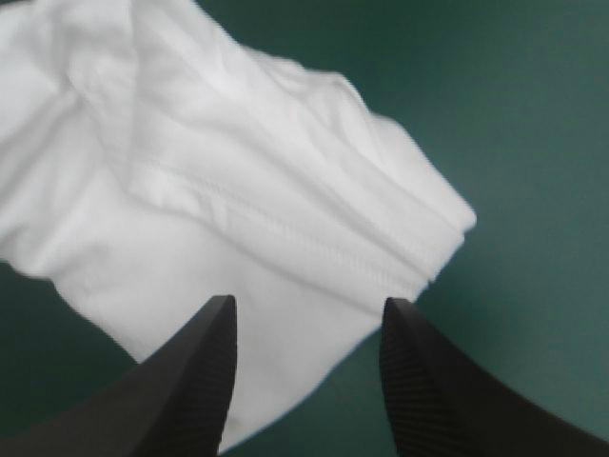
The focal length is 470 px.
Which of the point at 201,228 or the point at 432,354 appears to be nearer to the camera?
the point at 432,354

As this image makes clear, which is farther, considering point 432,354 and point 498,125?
point 498,125

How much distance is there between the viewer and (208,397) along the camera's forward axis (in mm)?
94

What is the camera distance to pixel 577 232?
0.189 meters

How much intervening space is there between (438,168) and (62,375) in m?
0.207

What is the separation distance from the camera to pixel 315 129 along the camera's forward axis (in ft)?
0.695

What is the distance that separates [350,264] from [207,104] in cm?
10.0

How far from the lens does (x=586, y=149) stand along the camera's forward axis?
0.191 meters

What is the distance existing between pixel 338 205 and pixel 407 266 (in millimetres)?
39

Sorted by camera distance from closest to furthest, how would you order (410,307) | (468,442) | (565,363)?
(468,442) < (410,307) < (565,363)

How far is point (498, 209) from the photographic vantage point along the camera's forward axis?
19.7 centimetres

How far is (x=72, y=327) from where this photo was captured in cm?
23.6

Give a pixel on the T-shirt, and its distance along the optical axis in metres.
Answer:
(220, 200), 0.218 metres

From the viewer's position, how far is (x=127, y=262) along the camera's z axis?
226 millimetres

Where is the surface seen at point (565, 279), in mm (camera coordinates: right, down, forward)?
(104, 29, 188)

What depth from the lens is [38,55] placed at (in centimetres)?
24.3

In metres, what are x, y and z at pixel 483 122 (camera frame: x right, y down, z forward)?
(0.077, -0.036, 0.201)

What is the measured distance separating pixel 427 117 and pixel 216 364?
0.148 metres
